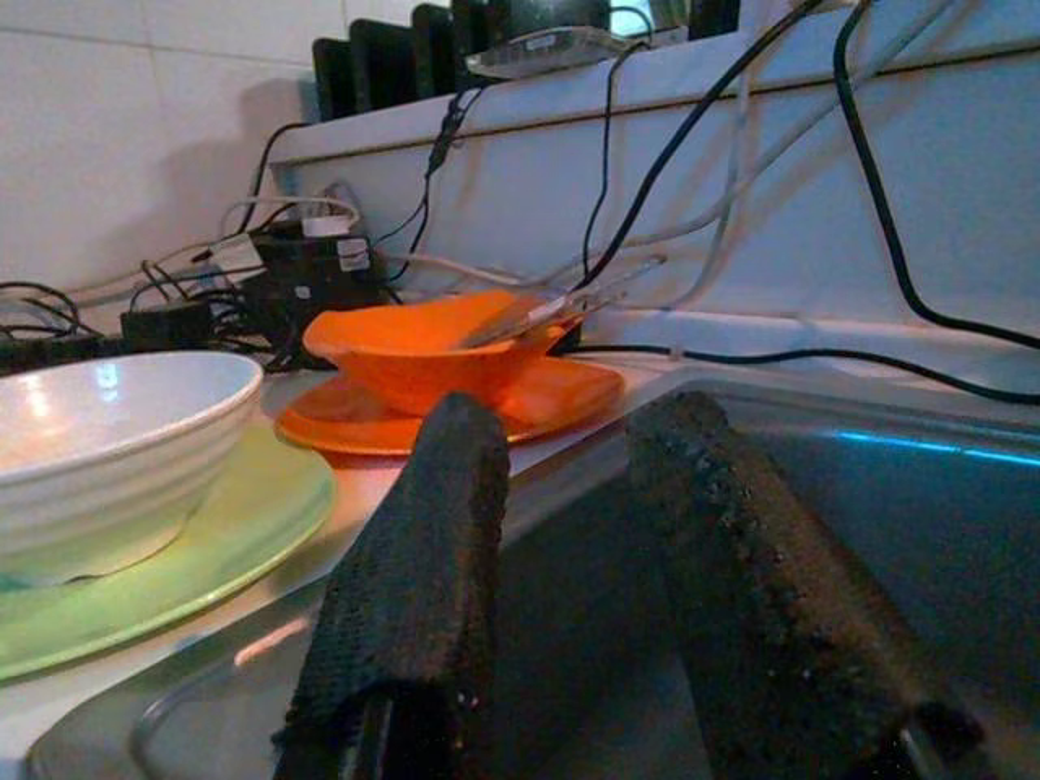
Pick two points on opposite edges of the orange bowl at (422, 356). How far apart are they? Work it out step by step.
True size ≈ 13.5 cm
Opposite edges: (340, 367), (556, 340)
Size in the image = sqrt((556 - 340)^2 + (367 - 340)^2) = 218 px
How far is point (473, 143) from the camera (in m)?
0.626
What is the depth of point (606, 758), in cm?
34.8
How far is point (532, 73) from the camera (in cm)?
53.3
